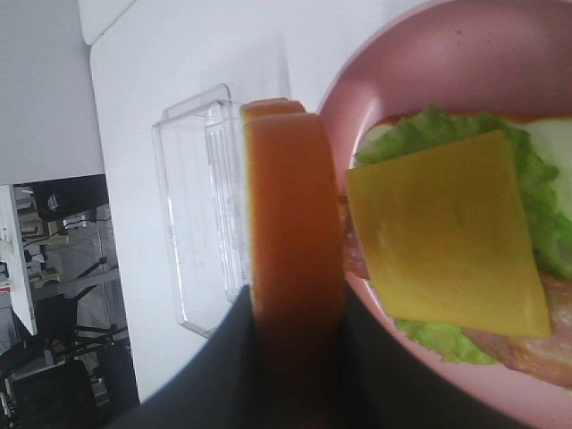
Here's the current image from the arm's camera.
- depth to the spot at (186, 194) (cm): 43.0
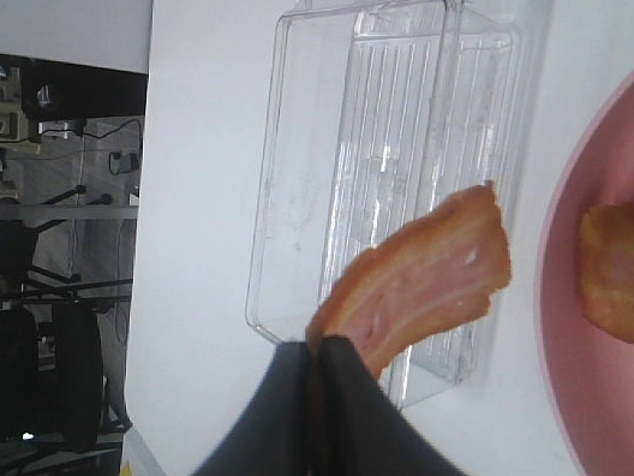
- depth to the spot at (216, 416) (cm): 50.7
